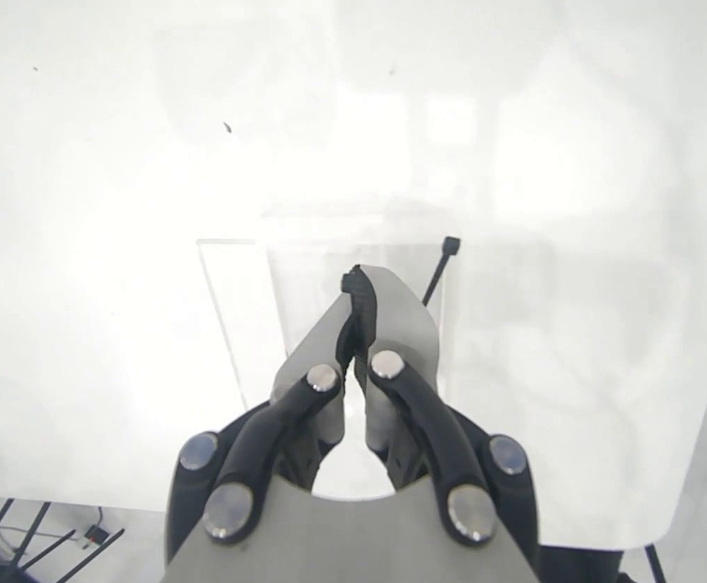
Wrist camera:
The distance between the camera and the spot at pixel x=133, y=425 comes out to 253 mm.
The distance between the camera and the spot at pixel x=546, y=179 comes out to 120 mm.
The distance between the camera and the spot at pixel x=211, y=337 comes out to 195 mm.
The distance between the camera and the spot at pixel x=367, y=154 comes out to 131 mm.
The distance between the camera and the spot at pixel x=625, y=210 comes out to 120 mm.
